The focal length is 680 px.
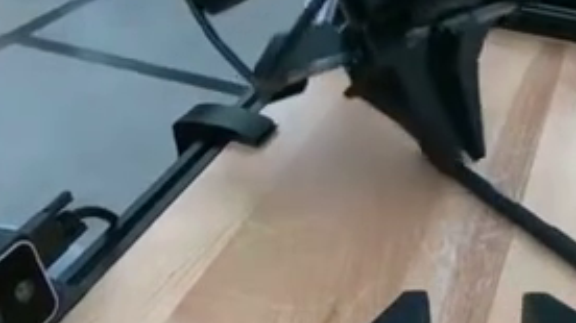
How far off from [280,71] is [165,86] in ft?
6.340

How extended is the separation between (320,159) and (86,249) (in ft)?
0.462

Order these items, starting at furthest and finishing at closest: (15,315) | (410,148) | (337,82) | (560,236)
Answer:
(337,82) > (410,148) > (560,236) > (15,315)

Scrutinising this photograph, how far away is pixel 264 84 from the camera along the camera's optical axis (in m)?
0.361

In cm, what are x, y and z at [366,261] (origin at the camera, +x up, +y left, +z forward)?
(-5.2, -4.1, 34.5)

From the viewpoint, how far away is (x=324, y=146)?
1.415 ft

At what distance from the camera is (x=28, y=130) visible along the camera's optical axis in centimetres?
204.7

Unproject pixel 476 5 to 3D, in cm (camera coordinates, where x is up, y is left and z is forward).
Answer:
(9.0, -10.8, 37.8)

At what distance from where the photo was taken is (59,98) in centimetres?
218.6

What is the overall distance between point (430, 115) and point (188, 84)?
1.916 metres

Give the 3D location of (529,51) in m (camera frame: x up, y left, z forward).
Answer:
(0.091, -0.197, 0.533)

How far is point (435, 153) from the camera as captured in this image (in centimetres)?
39.5

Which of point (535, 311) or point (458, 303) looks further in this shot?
point (458, 303)

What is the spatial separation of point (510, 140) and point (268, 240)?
6.99 inches

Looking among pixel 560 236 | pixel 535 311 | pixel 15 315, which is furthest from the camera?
pixel 560 236

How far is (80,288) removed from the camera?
0.339 m

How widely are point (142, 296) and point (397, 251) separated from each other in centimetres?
12.7

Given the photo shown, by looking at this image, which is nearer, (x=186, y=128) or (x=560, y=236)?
(x=560, y=236)

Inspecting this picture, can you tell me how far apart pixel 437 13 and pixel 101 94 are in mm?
1948

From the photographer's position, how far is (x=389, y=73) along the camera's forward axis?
1.192ft

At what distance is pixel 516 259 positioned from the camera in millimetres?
340

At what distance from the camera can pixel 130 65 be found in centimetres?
234.6
